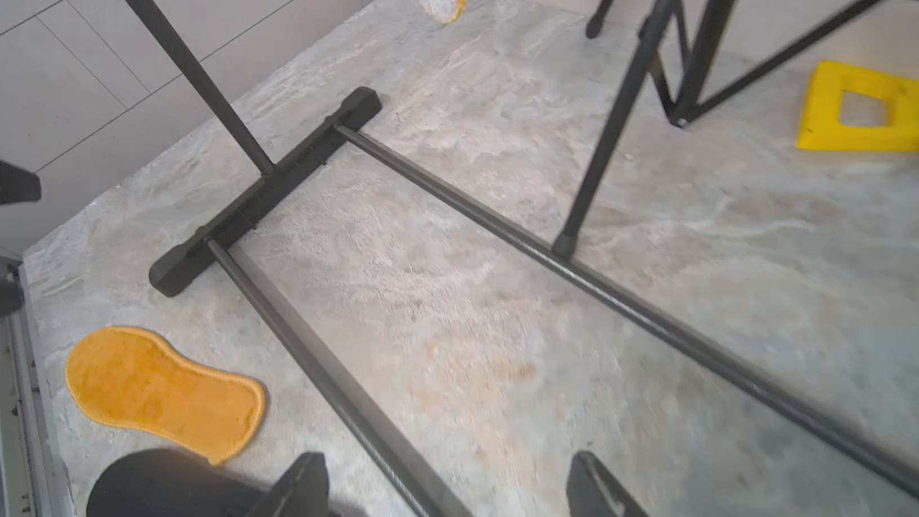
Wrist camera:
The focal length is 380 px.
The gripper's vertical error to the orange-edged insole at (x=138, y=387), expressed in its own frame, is 170 millimetres down.
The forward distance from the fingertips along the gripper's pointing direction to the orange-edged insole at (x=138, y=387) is 194 millimetres.
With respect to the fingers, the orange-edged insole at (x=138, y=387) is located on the left.
